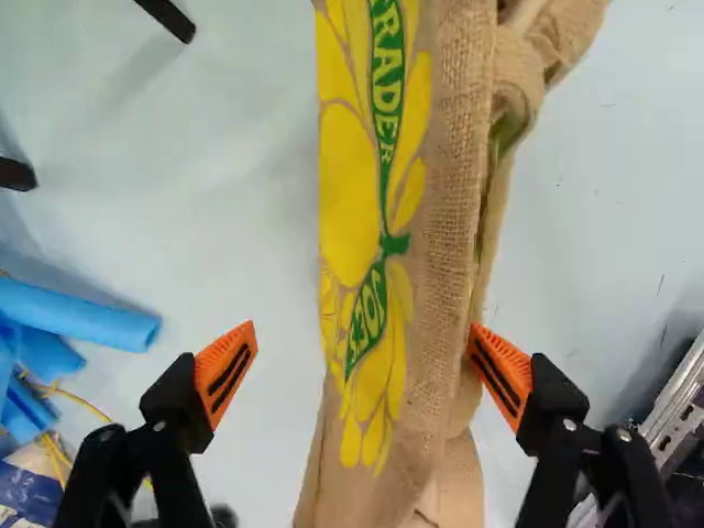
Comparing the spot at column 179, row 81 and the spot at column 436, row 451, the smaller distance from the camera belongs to the spot at column 436, row 451.
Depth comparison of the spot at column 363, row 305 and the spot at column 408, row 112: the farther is the spot at column 363, row 305.
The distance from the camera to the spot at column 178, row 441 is 10 cm.
